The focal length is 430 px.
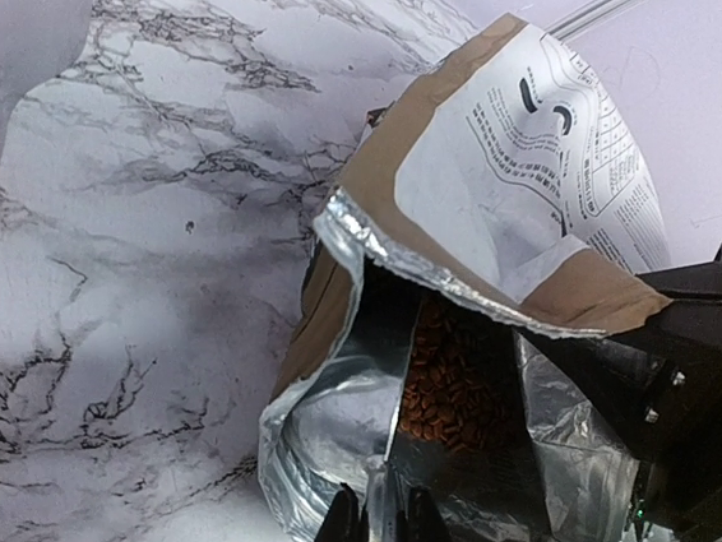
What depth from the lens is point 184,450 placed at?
139 mm

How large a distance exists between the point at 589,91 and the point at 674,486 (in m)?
0.187

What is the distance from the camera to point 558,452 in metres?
0.156

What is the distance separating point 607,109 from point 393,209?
0.576 feet

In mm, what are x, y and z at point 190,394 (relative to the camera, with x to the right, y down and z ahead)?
(-64, 46, 149)

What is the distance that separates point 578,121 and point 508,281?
10.9cm

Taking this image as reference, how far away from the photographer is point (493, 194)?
15.5 cm

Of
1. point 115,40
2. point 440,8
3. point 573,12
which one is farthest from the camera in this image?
point 573,12

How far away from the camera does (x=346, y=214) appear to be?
0.086m

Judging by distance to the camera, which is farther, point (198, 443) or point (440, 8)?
point (440, 8)

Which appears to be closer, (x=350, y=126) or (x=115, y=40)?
(x=115, y=40)

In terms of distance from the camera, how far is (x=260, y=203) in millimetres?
204

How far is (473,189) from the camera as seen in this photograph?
148 mm

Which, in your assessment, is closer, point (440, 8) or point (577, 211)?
point (577, 211)

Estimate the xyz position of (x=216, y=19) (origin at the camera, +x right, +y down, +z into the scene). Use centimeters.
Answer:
(-9.0, -15.5, 22.5)

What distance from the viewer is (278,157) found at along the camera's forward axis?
0.223 m

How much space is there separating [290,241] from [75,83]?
0.426ft

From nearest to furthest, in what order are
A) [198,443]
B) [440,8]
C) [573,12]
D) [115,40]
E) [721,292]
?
[721,292], [198,443], [115,40], [440,8], [573,12]

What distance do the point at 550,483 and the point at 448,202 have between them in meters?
0.129

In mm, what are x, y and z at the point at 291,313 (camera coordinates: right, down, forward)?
(-32, 19, 194)

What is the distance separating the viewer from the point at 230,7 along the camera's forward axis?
23.8cm

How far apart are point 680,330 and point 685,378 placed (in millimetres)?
15

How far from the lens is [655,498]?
0.106m
